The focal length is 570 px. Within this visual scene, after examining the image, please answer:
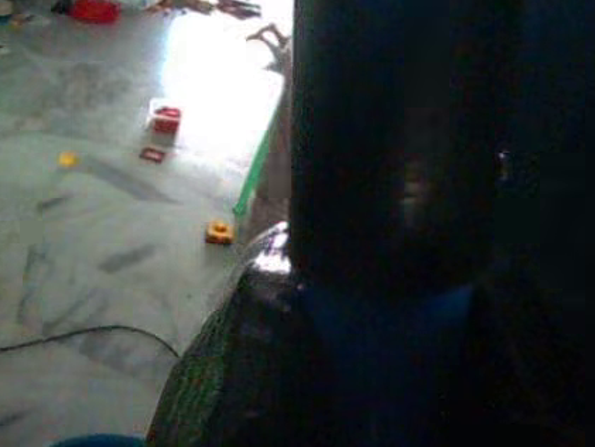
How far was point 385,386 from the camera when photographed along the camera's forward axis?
0.226 feet

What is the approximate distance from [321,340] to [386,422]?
0.51 inches

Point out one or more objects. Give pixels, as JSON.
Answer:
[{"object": "dark blue pole", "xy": [406, 94]}]

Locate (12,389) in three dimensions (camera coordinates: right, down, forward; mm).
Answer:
(-487, 283, 1000)

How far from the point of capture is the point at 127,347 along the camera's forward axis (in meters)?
1.141

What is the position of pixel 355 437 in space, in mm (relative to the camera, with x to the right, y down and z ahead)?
(7, 27, 72)

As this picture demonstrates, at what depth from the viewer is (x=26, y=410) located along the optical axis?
97.4 cm

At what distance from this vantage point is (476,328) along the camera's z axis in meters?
0.067

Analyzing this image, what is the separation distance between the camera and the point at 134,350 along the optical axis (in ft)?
3.733

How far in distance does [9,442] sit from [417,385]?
102.7cm

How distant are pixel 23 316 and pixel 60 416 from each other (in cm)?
25.7

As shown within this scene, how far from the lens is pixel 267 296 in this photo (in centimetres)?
6.8

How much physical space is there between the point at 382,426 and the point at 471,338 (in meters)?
0.015

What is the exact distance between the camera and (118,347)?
3.723 feet

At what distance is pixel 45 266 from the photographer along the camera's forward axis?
4.172 ft
